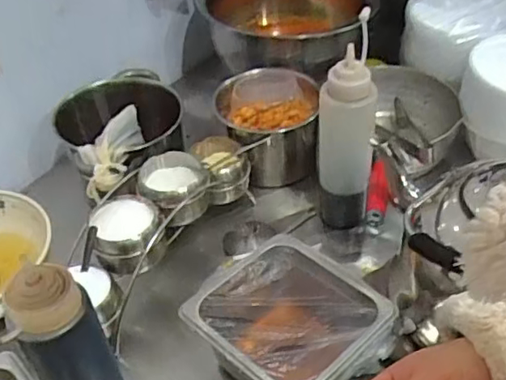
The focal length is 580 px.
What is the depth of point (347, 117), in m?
0.69
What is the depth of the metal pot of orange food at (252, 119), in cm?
86.6
